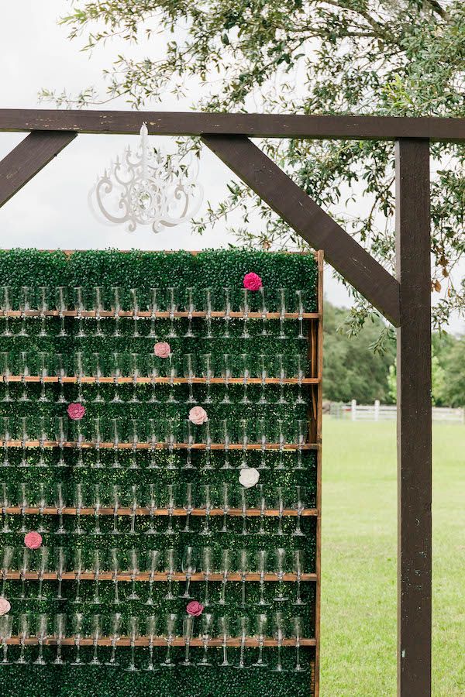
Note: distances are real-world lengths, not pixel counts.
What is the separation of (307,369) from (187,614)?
1400 millimetres

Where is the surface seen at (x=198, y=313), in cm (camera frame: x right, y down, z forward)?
(-17, -18, 413)

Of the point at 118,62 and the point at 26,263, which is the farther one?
the point at 118,62

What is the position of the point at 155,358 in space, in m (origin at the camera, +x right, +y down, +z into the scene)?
(-0.40, 0.05, 4.12)

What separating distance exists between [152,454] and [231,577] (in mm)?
744

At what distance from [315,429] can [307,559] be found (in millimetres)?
677

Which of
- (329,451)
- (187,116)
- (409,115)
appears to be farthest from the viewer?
(329,451)

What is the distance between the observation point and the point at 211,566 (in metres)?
4.08

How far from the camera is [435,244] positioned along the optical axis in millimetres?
6234

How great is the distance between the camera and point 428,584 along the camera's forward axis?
3.82m

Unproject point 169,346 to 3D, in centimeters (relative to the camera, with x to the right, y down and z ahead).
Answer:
(-33, -1, 414)

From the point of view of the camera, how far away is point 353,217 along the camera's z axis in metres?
6.52

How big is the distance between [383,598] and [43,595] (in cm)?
526

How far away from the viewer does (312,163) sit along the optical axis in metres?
6.03

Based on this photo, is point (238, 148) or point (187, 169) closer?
point (238, 148)

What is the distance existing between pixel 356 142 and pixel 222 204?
1232mm

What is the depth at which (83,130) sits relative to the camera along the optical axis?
12.5 feet

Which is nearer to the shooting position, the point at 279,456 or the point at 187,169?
the point at 279,456

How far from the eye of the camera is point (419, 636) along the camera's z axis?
3.79 meters

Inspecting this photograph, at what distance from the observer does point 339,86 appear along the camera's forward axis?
21.4 feet

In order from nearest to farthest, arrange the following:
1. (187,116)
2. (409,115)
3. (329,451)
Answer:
(187,116)
(409,115)
(329,451)

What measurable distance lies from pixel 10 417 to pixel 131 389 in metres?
0.64

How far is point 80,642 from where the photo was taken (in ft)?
13.3
